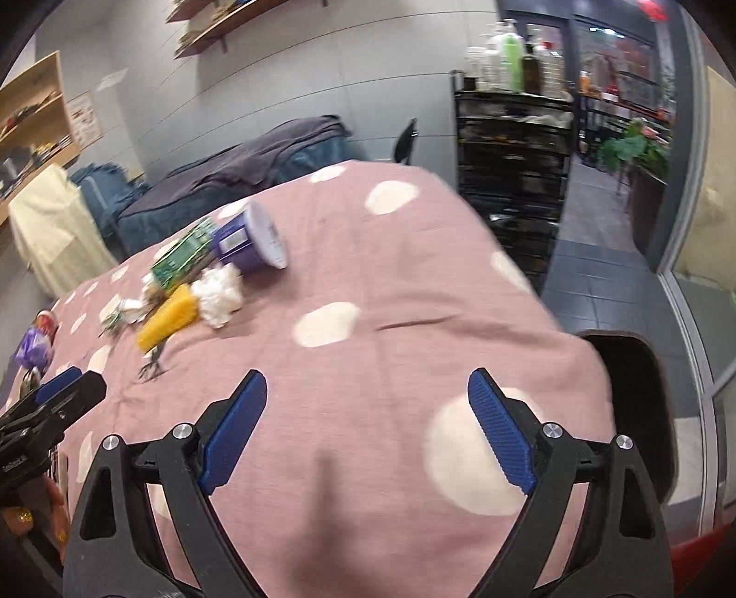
Identify whichever of pixel x=595, y=161 and pixel x=474, y=226 lies farther from the camera.
A. pixel x=595, y=161
B. pixel x=474, y=226
A
Identify whichever of pixel x=140, y=197 and pixel x=290, y=410 lies farther from the camera.
A. pixel x=290, y=410
B. pixel x=140, y=197
B
Identify whichever of pixel x=581, y=449 and pixel x=293, y=356 lies farther from the camera.
A. pixel x=293, y=356
B. pixel x=581, y=449
A
Work out how far pixel x=211, y=102 is from the camera's viewpoint.
A. 28 inches
B. 50 inches
C. 92 inches
D. 168 inches
B
